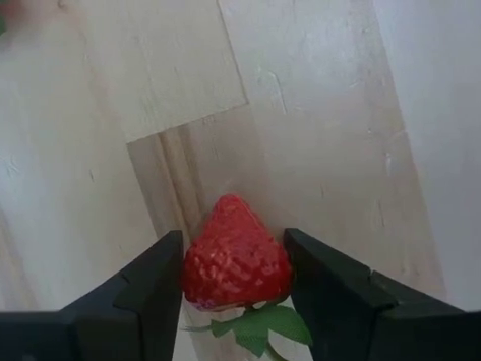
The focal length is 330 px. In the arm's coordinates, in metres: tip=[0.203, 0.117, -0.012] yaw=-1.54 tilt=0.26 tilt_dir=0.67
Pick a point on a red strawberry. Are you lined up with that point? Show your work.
Red strawberry: pixel (234, 257)
Spot straight below the gripper: (234, 241)
Error right in the image ≈ 0.001 m
Error up in the image ≈ 0.000 m
Image right, in the arm's axes = (cos(yaw), sin(yaw)) = (cos(-1.54), sin(-1.54)) = (0.031, -1.000)
Image up, in the arm's axes = (-sin(yaw), cos(yaw)) = (1.000, 0.031)
Move = error right × image right + error up × image up = 0.001 × (0.031, -1.000) + 0.000 × (1.000, 0.031) = (0.000, -0.001) m
New position = tip + move = (0.203, 0.117) + (0.000, -0.001) = (0.203, 0.116) m
Distance to move = √(0.000² + (-0.001)²) = 0.001 m
Lined up (within 0.02 m)? 0.001 < 0.02, so yes
